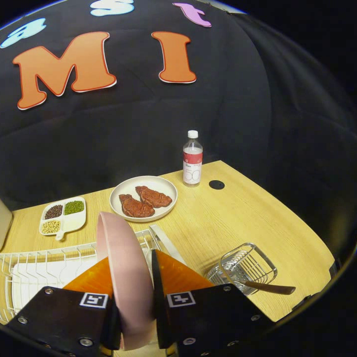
From this vantage point, how far off is the desk at (x=236, y=218)? [centimetres] A rough figure will do. Reply in plain English.
Answer: The camera is separated from the desk at (x=236, y=218) by 39 cm.
From this vantage point, how far off is the pink plate at (x=124, y=277)? [centimetres] A rough figure will do. Reply in plain English.
Answer: The camera is separated from the pink plate at (x=124, y=277) by 8 cm.
From this vantage point, how far off is the surface at (x=272, y=209)? [centimetres] A rough figure will do. Reply in plain English.
Answer: The camera is separated from the surface at (x=272, y=209) by 41 cm.
From this vantage point, how far off is the surface at (x=263, y=180)? [centimetres] A rough figure will do. Reply in plain English.
Answer: The camera is separated from the surface at (x=263, y=180) by 89 cm.
From this vantage point, how far off is the surface at (x=137, y=180)? [centimetres] A rough figure will do. Reply in plain English.
Answer: The camera is separated from the surface at (x=137, y=180) by 51 cm.
From this vantage point, how far off is the surface at (x=242, y=196)? [centimetres] A rough figure will do. Reply in plain English.
Answer: The camera is separated from the surface at (x=242, y=196) by 47 cm.
